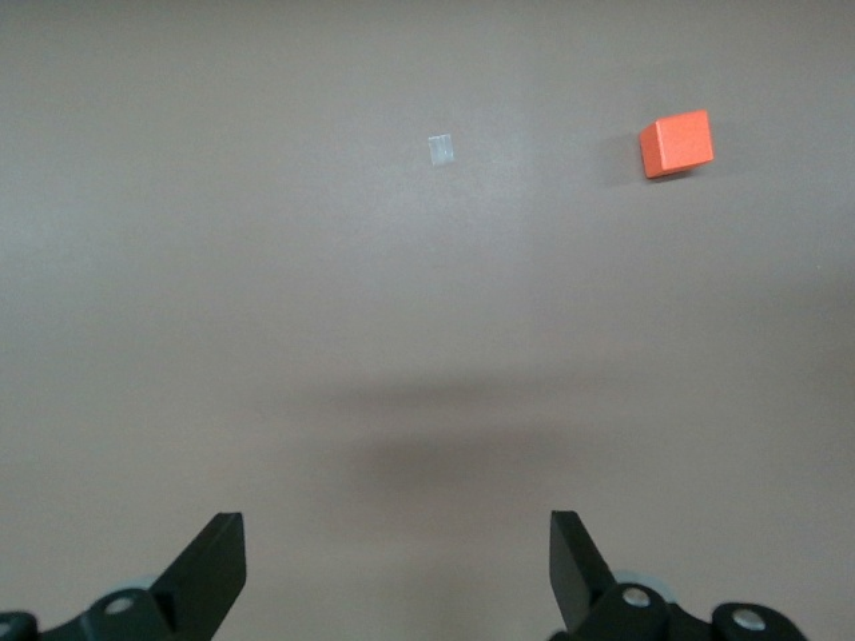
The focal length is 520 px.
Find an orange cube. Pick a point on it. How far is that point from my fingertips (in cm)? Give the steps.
Where the fingertips would meet: at (399, 522), depth ~ 16.4 cm
Orange cube: at (677, 140), depth ~ 50.3 cm
Forward = object depth - fingertip depth = 50.3 - 16.4 = 33.9 cm
Right of the fingertips ~ 25.1 cm
Down from the fingertips ~ -24.4 cm
Distance = sqrt(forward**2 + right**2 + down**2) = sqrt(33.9**2 + 25.1**2 + (-24.4)**2) = 48.7 cm
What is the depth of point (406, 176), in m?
0.562
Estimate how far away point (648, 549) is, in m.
0.598
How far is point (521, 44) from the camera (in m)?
0.540
